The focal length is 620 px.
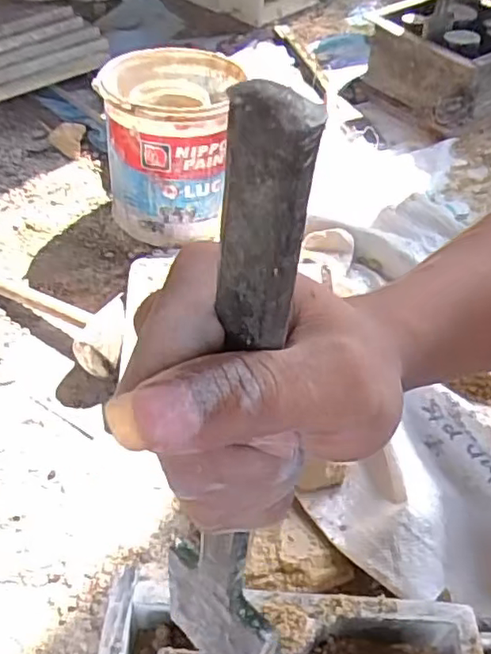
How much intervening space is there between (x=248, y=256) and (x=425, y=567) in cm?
44.1

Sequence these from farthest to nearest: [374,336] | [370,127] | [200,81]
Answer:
1. [370,127]
2. [200,81]
3. [374,336]

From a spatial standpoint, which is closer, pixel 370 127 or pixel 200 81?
pixel 200 81

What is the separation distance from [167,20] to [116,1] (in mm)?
150

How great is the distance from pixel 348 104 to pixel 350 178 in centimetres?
17.3

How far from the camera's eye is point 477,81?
102.3 cm

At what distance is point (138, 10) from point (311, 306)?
1.206 metres

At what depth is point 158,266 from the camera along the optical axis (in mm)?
662

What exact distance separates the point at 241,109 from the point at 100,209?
75.3cm

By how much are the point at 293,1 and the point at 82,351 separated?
973mm

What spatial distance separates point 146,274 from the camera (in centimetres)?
65.6

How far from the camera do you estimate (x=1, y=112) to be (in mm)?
980

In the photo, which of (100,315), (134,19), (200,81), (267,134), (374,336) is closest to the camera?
(267,134)

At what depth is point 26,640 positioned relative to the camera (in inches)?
19.14

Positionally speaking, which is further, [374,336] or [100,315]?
[100,315]

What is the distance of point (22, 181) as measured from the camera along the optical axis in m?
0.880

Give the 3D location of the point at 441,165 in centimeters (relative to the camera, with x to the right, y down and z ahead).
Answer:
(31.0, -25.7, 97.9)

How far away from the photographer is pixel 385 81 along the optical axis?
3.565ft

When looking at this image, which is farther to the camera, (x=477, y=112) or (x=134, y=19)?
(x=134, y=19)

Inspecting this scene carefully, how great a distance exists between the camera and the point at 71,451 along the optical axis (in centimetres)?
60.1

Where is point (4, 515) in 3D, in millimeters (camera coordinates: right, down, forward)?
(-216, 169, 556)

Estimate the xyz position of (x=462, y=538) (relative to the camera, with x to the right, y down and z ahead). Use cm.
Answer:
(18.4, 17.8, 52.8)

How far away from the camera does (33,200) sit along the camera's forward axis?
849mm
